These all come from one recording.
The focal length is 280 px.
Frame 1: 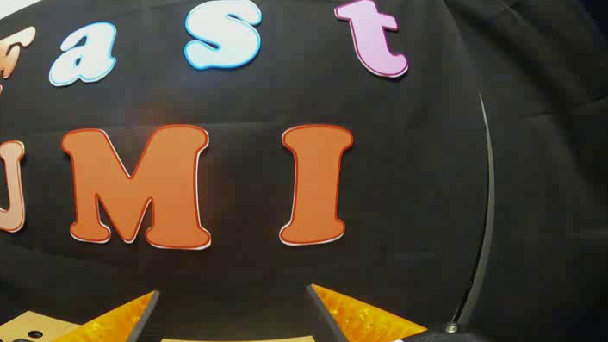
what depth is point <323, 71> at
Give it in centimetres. 63.9 centimetres
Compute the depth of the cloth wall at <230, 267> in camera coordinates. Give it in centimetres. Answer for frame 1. 61.1 centimetres
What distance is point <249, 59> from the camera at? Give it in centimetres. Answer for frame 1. 60.0 centimetres
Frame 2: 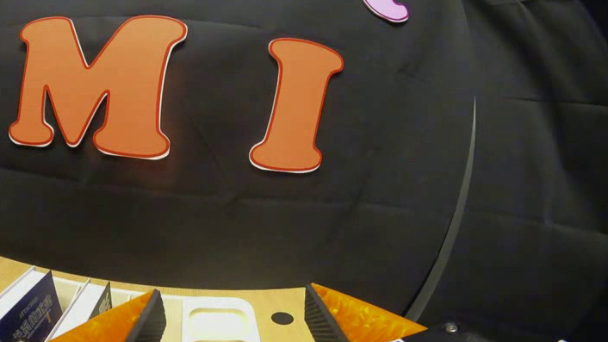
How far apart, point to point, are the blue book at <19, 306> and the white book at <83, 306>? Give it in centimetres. 8.2 centimetres
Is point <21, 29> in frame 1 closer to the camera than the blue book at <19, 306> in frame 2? no
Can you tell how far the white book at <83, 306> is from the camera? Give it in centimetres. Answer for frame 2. 20.2 centimetres
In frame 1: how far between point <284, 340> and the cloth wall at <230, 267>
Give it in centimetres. 33.7 centimetres
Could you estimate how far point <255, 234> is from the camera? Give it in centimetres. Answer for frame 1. 61.7 centimetres
